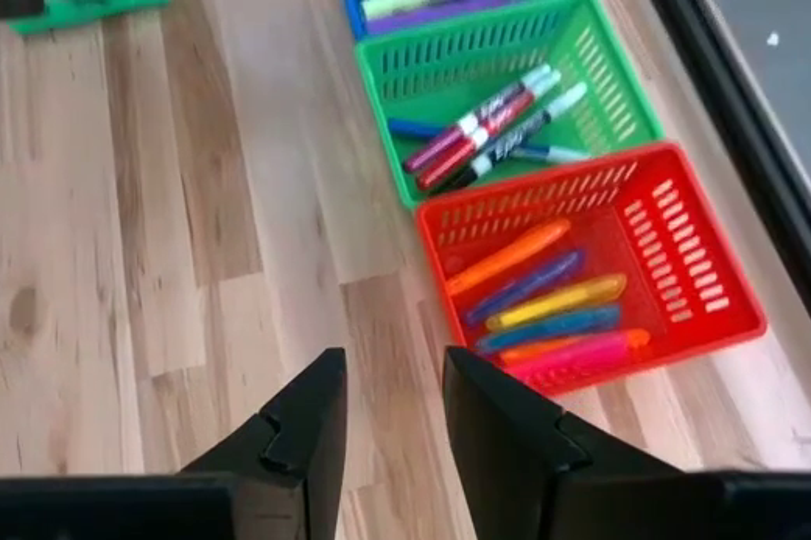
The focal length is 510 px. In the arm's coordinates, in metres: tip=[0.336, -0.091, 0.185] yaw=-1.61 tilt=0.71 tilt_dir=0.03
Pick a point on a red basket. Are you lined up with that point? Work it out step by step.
Red basket: pixel (716, 265)
Spot straight below the gripper: (388, 431)
Offset right in the picture: about 0.176 m
Offset up in the picture: about 0.082 m
Picture right, in the arm's axes = (cos(yaw), sin(yaw)) = (cos(-1.61), sin(-1.61)) = (-0.039, -0.999)
Picture up, in the arm's axes = (-sin(yaw), cos(yaw)) = (0.999, -0.039)
Move = offset right * picture right + offset up * picture up = 0.176 * (-0.039, -0.999) + 0.082 * (0.999, -0.039) = (0.075, -0.179) m
Goal = tip + move = (0.336, -0.091) + (0.075, -0.179) = (0.411, -0.270) m
Distance to move = sqrt(0.075^2 + (-0.179)^2) = 0.194 m
Lined up (within 0.02 m)? 0.194 >= 0.02, so no
